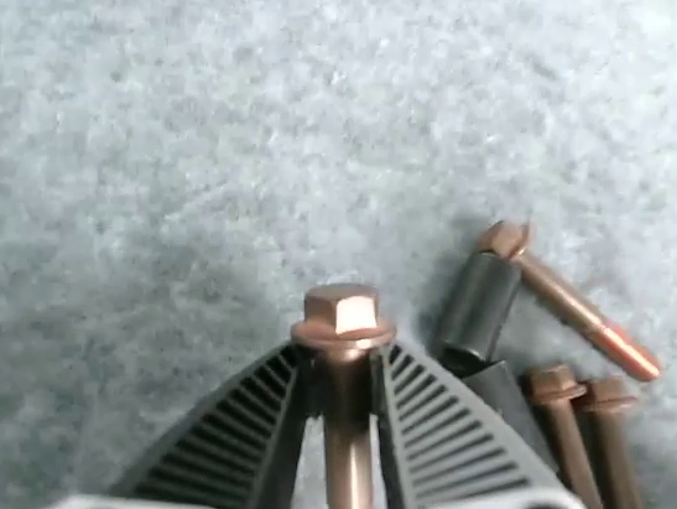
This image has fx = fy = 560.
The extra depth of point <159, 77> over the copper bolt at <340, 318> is 6 cm.
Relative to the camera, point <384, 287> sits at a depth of 17 cm.
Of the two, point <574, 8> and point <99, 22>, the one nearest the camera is point <99, 22>.
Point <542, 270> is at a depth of 18 cm.
